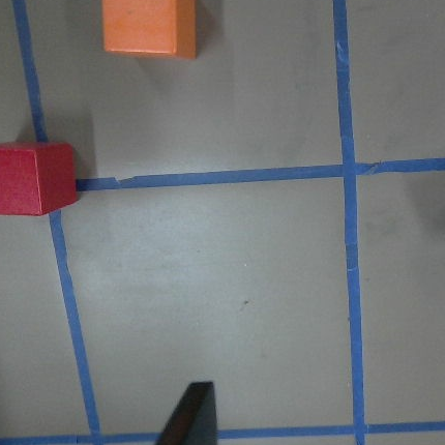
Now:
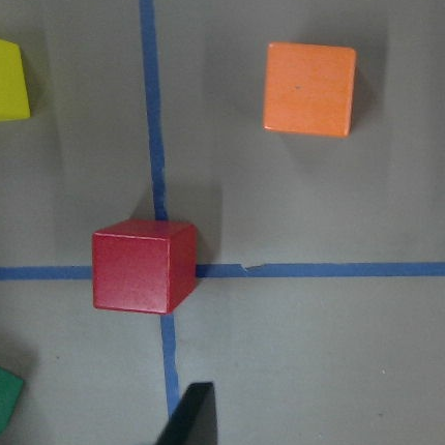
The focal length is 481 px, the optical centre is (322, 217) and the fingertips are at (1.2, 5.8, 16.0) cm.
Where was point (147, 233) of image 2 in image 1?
[19, 147]
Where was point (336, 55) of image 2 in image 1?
out of view
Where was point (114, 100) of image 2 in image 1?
out of view
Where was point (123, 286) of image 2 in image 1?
[2, 193]
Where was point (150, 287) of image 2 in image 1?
[25, 193]
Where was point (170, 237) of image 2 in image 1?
[38, 149]
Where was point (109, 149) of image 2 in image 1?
out of view
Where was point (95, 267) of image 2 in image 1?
out of view
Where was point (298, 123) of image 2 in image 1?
[133, 44]
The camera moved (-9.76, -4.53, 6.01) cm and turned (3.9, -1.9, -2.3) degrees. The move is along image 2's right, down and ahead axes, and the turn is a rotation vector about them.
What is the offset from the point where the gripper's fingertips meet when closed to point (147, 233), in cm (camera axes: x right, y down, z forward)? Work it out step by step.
In image 1: (19, 147)
Lens distortion: small
Corrected for the turn = (19, 147) rotated by (-3.9, 1.9, 2.3) degrees = (45, 170)
Disparity in x = 45 - 147 = -102 px
Pixels from centre = 45 - 322 = -277 px
Depth = (focal length * move right - pixels from centre * move ahead) / disparity = (481 * (-9.76) - (-277) * 6.01) / (-102) = (-4694.56 - (-1664.77)) / (-102) = -3029.79 / (-102) = 29.7 cm
Right of the camera = (x - centre x) * depth / focal length = (147 - 322) * 29.7 / 481 = -10.8 cm
Down from the camera = (y - centre y) * depth / focal length = (233 - 217) * 29.7 / 481 = 1.0 cm
Offset = (right, down, depth) - fingertips = (-10.8, 1.0, 29.7) - (1.2, 5.8, 16.0) = (-12.0, -4.8, 13.7) cm
Between the fingers? no
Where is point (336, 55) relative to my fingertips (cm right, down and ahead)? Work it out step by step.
In image 1: out of view, so can't triangulate
Depth by eye: about 26.4 cm
Right of the camera = (x - centre x) * depth / focal length = (336 - 322) * 26.4 / 481 = 0.8 cm
Down from the camera = (y - centre y) * depth / focal length = (55 - 217) * 26.4 / 481 = -8.9 cm
Offset = (right, down, depth) - fingertips = (0.8, -8.9, 26.4) - (1.2, 5.8, 16.0) = (-0.4, -14.7, 10.4) cm
Between the fingers? no
